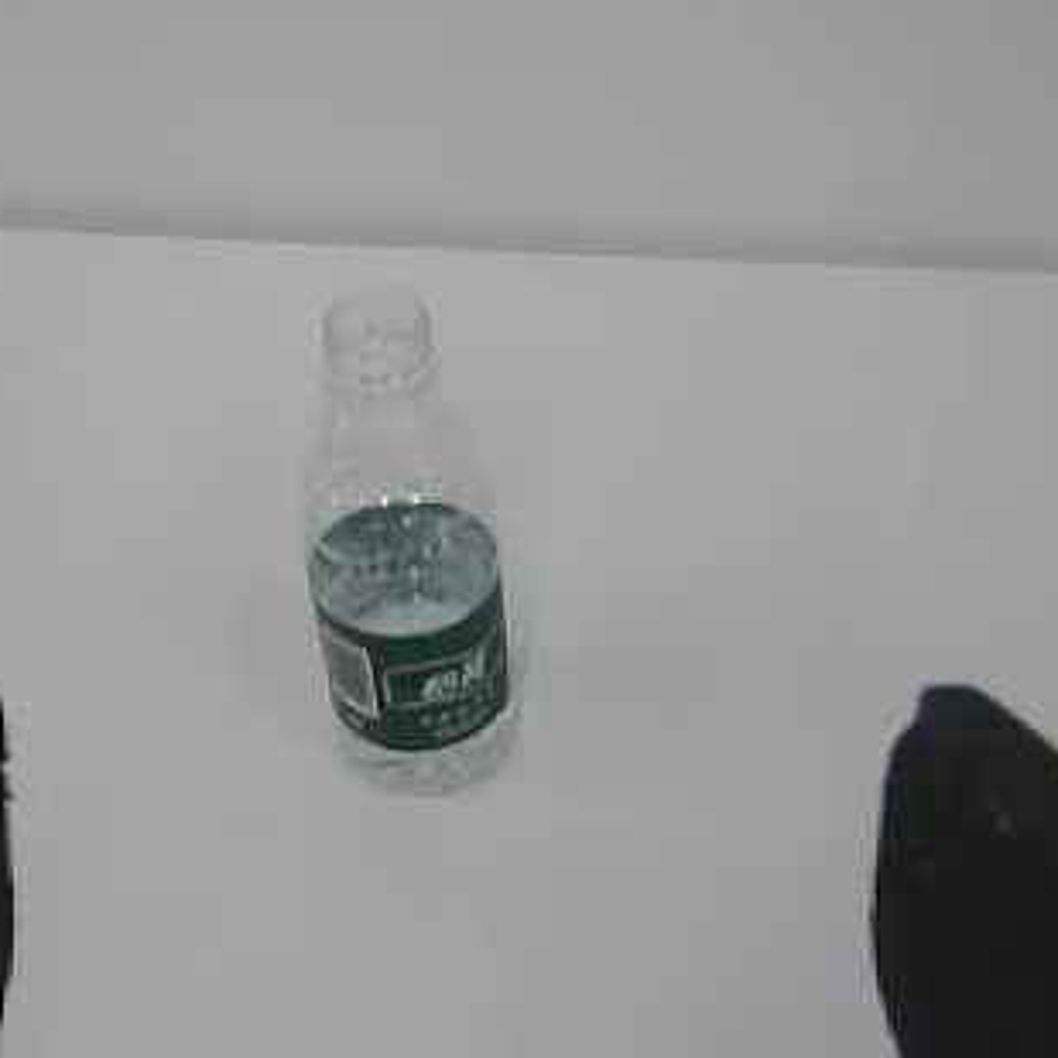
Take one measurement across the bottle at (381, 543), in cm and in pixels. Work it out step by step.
Physical size ~ 5.3 cm
Endpoints: (310, 551), (490, 533)
Size in pixels = sqrt((490 - 310)**2 + (551 - 533)**2) = 181 px
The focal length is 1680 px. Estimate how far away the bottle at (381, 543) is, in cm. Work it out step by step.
Depth = focal length * physical size / size in pixels = 1680 * 5.3 / 181 = 49.2 cm
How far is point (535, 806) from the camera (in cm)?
53.6
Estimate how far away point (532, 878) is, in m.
0.514
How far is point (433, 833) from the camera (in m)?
0.530
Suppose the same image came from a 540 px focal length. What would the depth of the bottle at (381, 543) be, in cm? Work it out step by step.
Depth = focal length * physical size / size in pixels = 540 * 5.3 / 181 = 15.8 cm
